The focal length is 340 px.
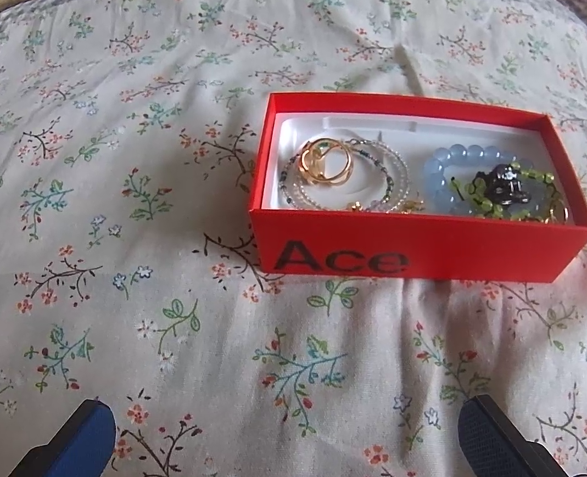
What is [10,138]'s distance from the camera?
0.301 meters

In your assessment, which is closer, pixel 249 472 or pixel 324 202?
pixel 249 472

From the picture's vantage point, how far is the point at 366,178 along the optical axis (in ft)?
0.723

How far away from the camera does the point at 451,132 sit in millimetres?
230

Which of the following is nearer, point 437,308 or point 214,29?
point 437,308

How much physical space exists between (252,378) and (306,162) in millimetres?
118

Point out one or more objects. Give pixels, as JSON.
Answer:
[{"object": "thin beaded bracelet", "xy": [390, 182]}, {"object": "green bead bracelet", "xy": [530, 179]}, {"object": "blue bead bracelet", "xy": [445, 166]}]

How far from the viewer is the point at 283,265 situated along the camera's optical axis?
0.220 metres

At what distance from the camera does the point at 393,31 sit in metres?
0.397

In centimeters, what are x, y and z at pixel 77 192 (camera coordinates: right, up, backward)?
(-15.3, 3.5, -25.8)

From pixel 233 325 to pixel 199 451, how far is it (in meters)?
0.068

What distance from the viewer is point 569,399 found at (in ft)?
0.547

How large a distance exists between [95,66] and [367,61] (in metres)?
0.296

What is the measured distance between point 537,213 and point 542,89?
27.4 cm

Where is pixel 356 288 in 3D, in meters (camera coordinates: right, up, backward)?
(0.034, -0.027, -0.219)

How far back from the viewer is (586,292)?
0.202 m

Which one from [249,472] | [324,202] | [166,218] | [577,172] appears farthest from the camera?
[577,172]

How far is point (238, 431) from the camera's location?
0.173 metres
